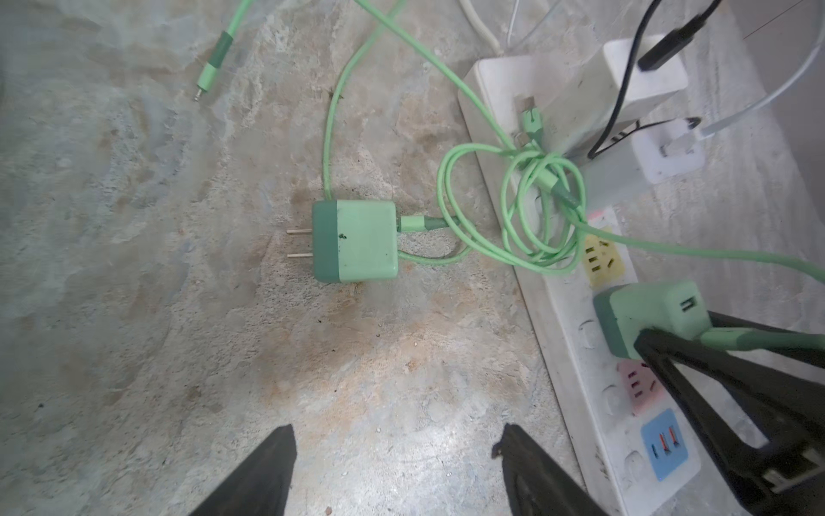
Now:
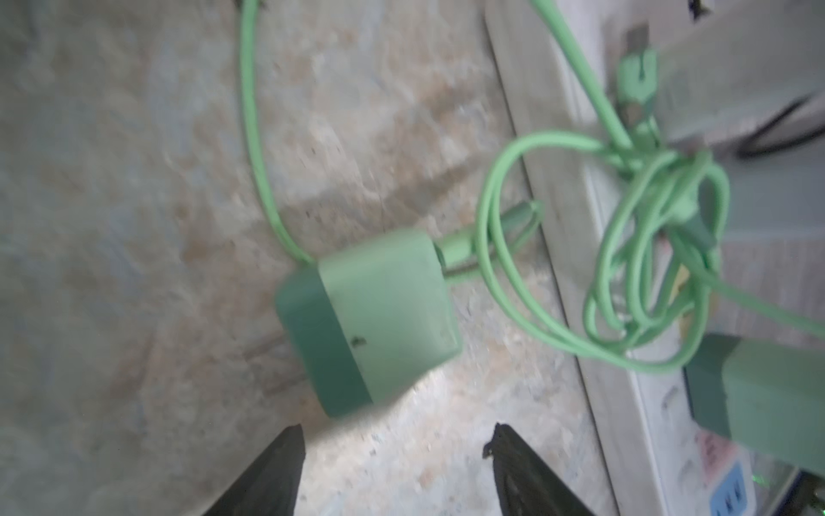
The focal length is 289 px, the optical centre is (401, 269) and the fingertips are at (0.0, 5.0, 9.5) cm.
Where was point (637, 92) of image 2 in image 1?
[531, 128]
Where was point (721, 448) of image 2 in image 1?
[647, 387]
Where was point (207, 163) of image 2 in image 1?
[308, 161]
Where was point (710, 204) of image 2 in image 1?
[574, 183]
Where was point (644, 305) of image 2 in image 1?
[537, 235]
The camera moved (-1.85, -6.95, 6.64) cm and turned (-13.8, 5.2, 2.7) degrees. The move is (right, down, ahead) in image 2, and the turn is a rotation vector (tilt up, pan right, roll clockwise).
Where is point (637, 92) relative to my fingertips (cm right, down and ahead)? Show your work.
Match in image 1: (531, 128)
Lens distortion: small
With the camera's turn undone = (531, 128) rotated by (13.8, -5.2, -2.7) degrees = (510, 30)
Disparity in x = 510 − 637 = -127 px
Pixels from centre = 510 − 401 = 109 px
Depth = (focal length × move right − pixels from centre × move ahead) ÷ disparity = (289 × (-1.85) − 109 × 6.64) ÷ (-127) = (-534.65 − 723.76) ÷ (-127) = -1258.41 ÷ (-127) = 9.9 cm
Right of the camera ≈ 8.1 cm
Down from the camera ≈ -5.7 cm
Offset = (right, down, depth) − fingertips = (8.1, -5.7, 9.9) − (0.0, 5.0, 9.5) = (8.1, -10.7, 0.4) cm
Between the fingers? no
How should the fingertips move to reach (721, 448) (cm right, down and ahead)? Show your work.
Match in image 1: (647, 387)
Lens distortion: small
With the camera's turn undone = (647, 387) rotated by (13.8, -5.2, -2.7) degrees = (596, 297)
Disparity in y = 297 − 448 = -151 px
Pixels from centre = 297 − 269 = 28 px
Depth = (focal length × move down − pixels from centre × move ahead) ÷ disparity = (289 × (-6.95) − 28 × 6.64) ÷ (-151) = (-2008.55 − 185.92) ÷ (-151) = -2194.47 ÷ (-151) = 14.5 cm
Right of the camera ≈ 16.2 cm
Down from the camera ≈ 8.3 cm
Offset = (right, down, depth) − fingertips = (16.2, 8.3, 14.5) − (0.0, 5.0, 9.5) = (16.2, 3.3, 5.0) cm
Between the fingers? no
